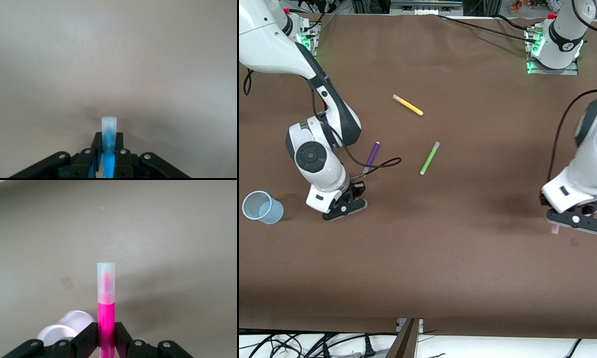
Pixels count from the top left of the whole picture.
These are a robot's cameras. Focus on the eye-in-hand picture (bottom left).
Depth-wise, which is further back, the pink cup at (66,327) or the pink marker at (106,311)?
The pink cup.
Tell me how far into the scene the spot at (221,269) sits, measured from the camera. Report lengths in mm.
The depth is 343 millimetres.
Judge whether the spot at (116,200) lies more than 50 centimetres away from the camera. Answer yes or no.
no
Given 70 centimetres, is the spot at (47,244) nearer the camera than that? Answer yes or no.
yes
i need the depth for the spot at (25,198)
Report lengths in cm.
Close to 38.2 centimetres.
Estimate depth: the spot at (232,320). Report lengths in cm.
The depth is 34.7 centimetres.
